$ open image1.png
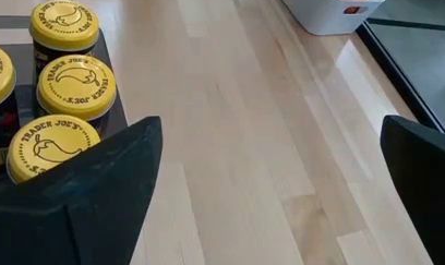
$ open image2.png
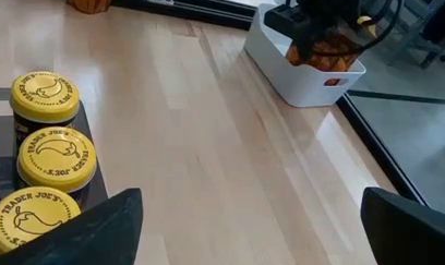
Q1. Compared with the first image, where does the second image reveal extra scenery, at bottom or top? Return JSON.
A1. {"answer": "top"}

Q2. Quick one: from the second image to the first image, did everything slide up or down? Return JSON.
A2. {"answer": "up"}

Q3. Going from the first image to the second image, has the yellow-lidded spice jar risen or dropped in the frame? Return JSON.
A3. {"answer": "dropped"}

